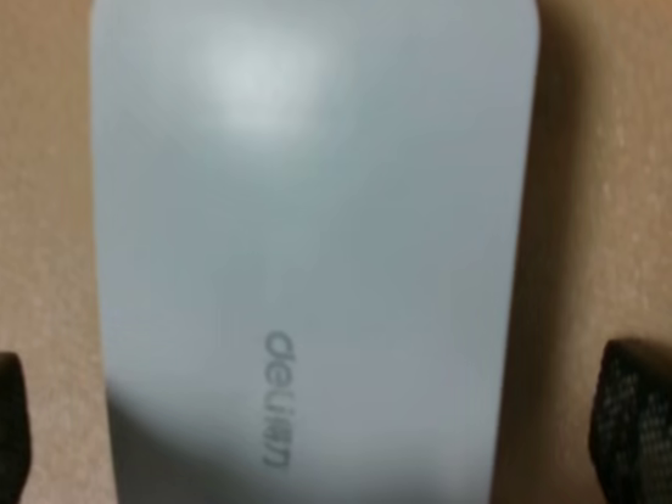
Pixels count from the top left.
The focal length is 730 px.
gripper-frame offset to the white case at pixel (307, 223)? A rough figure will do. Answer in a sentence. In the end effector's own frame, reaching the white case takes a move of 0 centimeters to the left, 4 centimeters up and 1 centimeter back.
